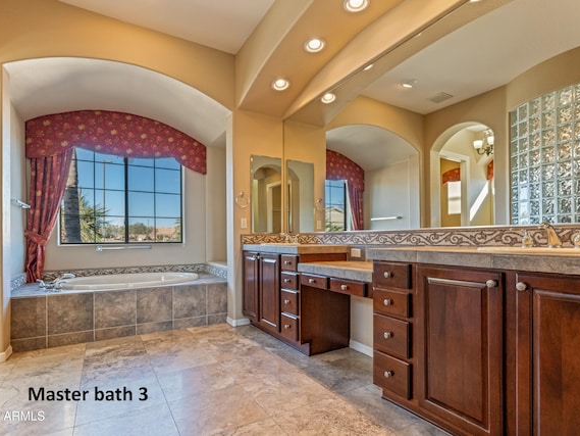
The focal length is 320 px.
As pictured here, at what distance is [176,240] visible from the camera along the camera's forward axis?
4.77 m

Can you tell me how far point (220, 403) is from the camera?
1.93 metres

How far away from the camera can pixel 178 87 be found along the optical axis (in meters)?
3.52

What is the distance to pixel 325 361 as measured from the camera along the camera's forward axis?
8.44ft

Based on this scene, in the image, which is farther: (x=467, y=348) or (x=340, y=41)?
(x=340, y=41)

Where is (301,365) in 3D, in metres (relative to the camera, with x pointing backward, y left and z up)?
(-2.51, -0.09, -1.14)

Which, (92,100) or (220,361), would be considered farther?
(92,100)

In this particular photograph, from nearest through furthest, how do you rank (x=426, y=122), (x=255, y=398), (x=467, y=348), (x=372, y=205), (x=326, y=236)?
(x=467, y=348) → (x=255, y=398) → (x=426, y=122) → (x=372, y=205) → (x=326, y=236)

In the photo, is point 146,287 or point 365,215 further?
point 146,287

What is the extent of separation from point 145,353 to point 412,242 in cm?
240

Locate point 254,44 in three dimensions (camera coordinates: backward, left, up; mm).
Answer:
(-3254, 356, 1745)

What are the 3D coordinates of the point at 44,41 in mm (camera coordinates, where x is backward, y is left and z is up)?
(-2826, 2111, 1518)

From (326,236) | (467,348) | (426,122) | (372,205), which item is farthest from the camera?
(326,236)

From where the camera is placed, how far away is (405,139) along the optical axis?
98.7 inches

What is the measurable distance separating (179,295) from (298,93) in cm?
254

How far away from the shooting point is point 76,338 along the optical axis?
3081mm

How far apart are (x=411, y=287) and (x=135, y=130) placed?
4104 mm

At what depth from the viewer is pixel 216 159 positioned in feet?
16.0

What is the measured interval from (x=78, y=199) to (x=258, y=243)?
2512 mm

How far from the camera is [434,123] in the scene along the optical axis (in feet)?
7.51

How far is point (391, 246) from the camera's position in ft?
8.25

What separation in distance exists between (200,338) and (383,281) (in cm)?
212

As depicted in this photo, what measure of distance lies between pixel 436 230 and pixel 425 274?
0.69 metres
